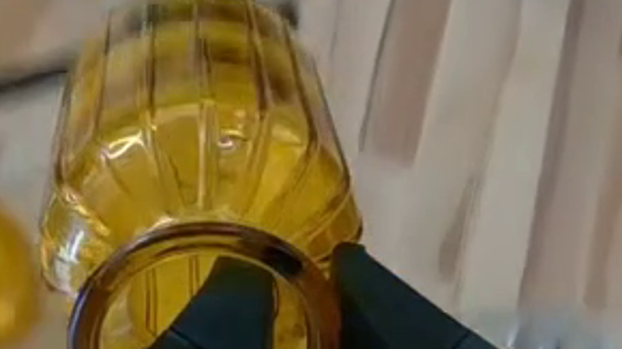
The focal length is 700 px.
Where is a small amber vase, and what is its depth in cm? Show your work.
Position in the image: (198, 157)
Endpoints: (55, 173), (358, 230)
Span in pixels = √((358 − 55)² + (230 − 173)²) = 308 px
Real span ≈ 4.9 cm
Distance = focal length × real span / span in pixels = 700 × 4.9 / 308 = 11.1 cm
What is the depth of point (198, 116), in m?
0.103
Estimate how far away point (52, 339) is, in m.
0.361
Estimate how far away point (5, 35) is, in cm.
45.2
